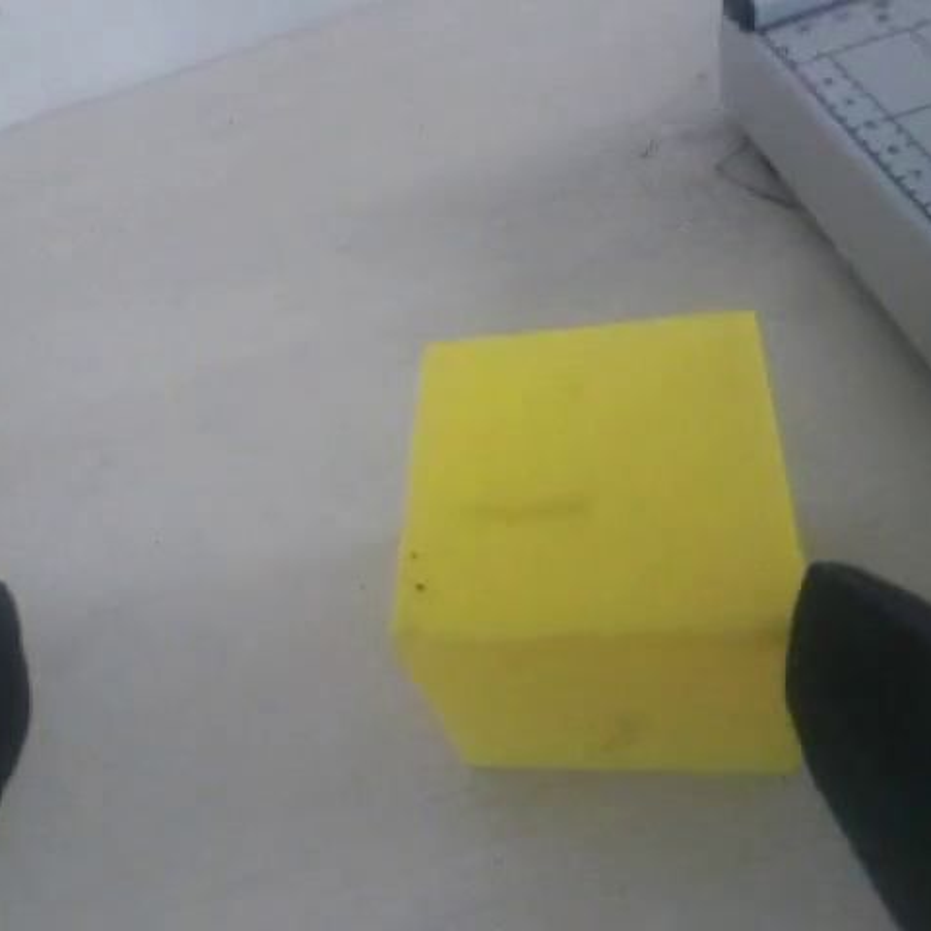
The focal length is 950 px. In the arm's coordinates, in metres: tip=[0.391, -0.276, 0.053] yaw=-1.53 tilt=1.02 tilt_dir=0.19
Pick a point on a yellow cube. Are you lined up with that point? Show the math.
Yellow cube: at (598, 534)
Going straight down, the gripper lands at: (520, 837)
Error right in the image ≈ 0.023 m
Error up in the image ≈ 0.028 m
Image right, in the arm's axes = (cos(yaw), sin(yaw)) = (cos(-1.53), sin(-1.53)) = (0.041, -0.999)
Image up, in the arm's axes = (-sin(yaw), cos(yaw)) = (0.999, 0.041)
Move = error right * image right + error up * image up = 0.023 * (0.041, -0.999) + 0.028 * (0.999, 0.041) = (0.029, -0.022) m
Goal = tip + move = (0.391, -0.276) + (0.029, -0.022) = (0.420, -0.298) m
Distance to move = sqrt(0.029^2 + (-0.022)^2) = 0.036 m
Lined up (within 0.02 m)? 0.036 >= 0.02, so no
